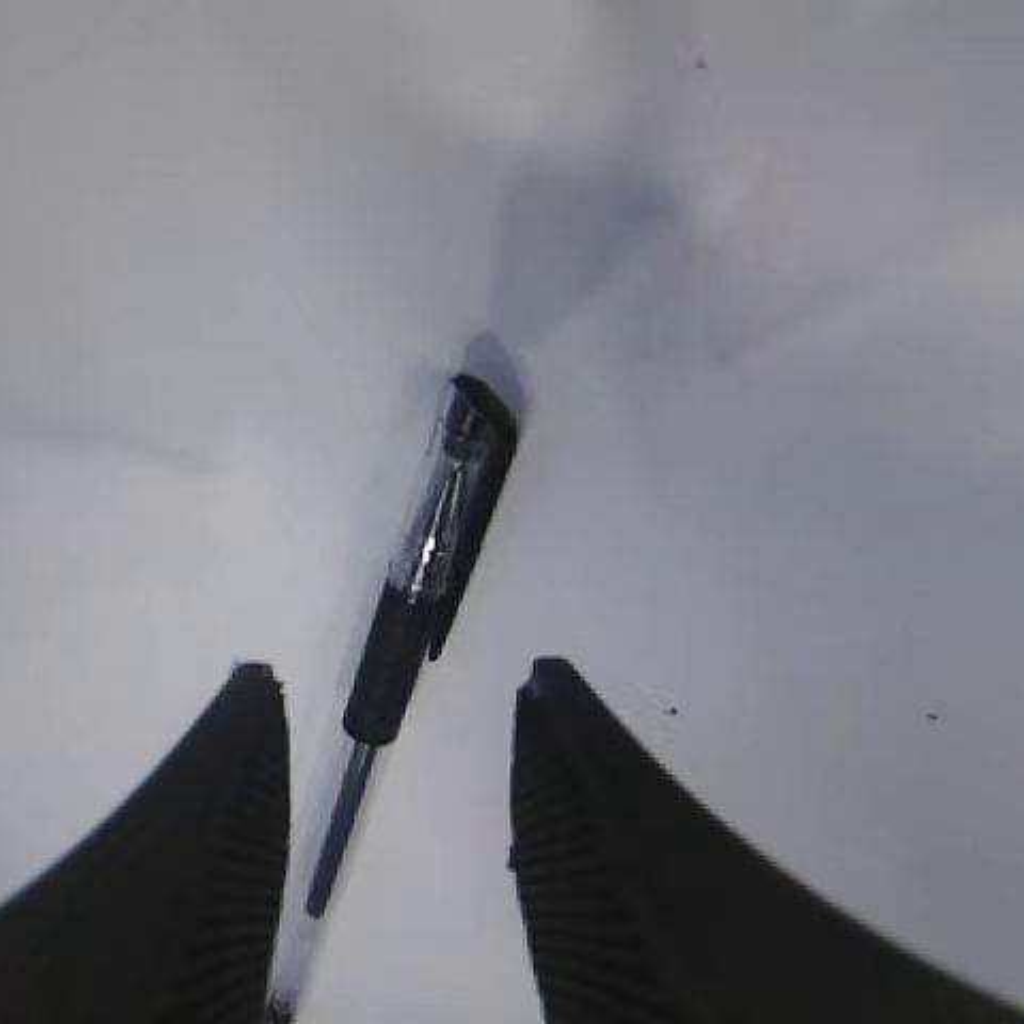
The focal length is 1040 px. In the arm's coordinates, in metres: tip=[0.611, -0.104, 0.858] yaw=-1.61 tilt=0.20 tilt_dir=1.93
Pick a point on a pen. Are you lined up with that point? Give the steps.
Pen: at (474, 438)
Spot straight below the gripper: (447, 482)
Offset right in the image ≈ 0.004 m
Offset up in the image ≈ 0.008 m
Image right, in the arm's axes = (cos(yaw), sin(yaw)) = (cos(-1.61), sin(-1.61)) = (-0.039, -0.999)
Image up, in the arm's axes = (-sin(yaw), cos(yaw)) = (0.999, -0.039)
Move = offset right * image right + offset up * image up = 0.004 * (-0.039, -0.999) + 0.008 * (0.999, -0.039) = (0.008, -0.004) m
Target = tip + move = (0.611, -0.104) + (0.008, -0.004) = (0.619, -0.108) m
Length of the move = sqrt(0.008^2 + (-0.004)^2) = 0.009 m
Lined up (within 0.02 m)? 0.009 < 0.02, so yes
